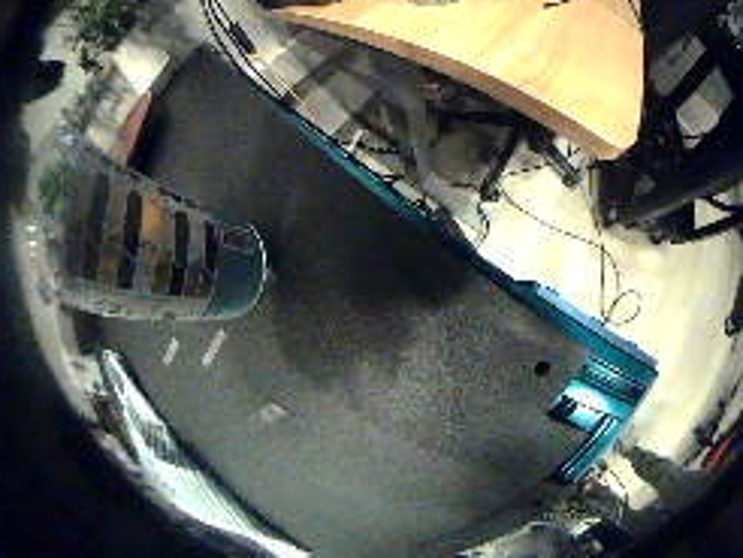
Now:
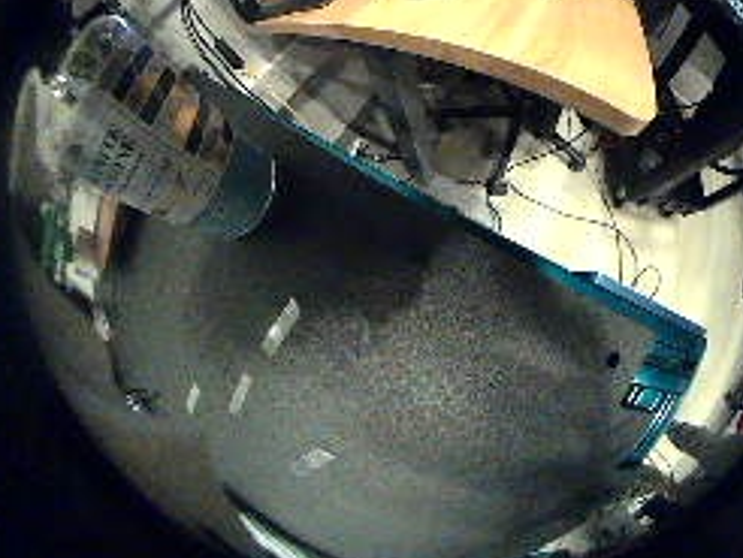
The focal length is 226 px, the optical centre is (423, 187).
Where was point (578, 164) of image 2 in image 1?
[573, 180]
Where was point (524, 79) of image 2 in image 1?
[504, 96]
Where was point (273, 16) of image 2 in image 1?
[287, 5]
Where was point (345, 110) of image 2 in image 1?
[351, 100]
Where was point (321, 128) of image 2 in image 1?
[324, 117]
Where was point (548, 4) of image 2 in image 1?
[548, 23]
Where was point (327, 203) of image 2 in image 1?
[309, 191]
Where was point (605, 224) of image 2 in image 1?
[592, 243]
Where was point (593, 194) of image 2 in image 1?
[584, 212]
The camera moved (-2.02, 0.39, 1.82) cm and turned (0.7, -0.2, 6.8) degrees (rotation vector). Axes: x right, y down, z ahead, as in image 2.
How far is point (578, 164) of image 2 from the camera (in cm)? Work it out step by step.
Match in image 1: (573, 180)
Lens distortion: too large to triangulate
Estimated depth ≈ 86.0 cm
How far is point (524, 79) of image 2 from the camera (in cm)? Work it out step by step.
Match in image 1: (504, 96)
Lens distortion: too large to triangulate
Estimated depth ≈ 17.6 cm
